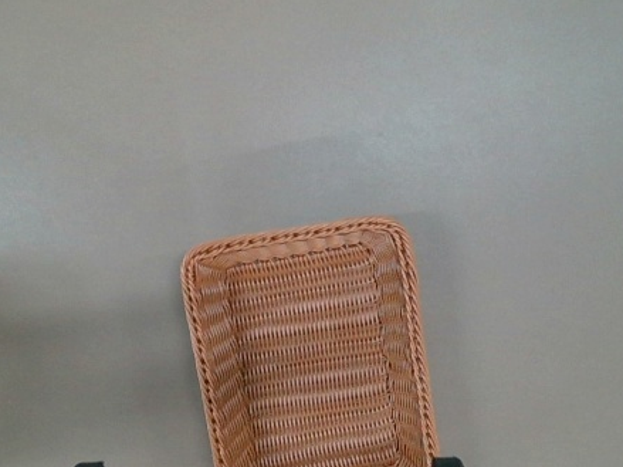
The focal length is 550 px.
the basket at (304,236) depth from viewpoint - 57.3 cm
measured depth of the spot at pixel (410,335) - 56.7 cm
measured distance the basket at (304,236) to the spot at pixel (122,288) - 23.0 cm
3D dist the spot at pixel (569,234) to the spot at pixel (98,41) - 56.6 cm
the spot at pixel (278,16) camera depth - 60.9 cm
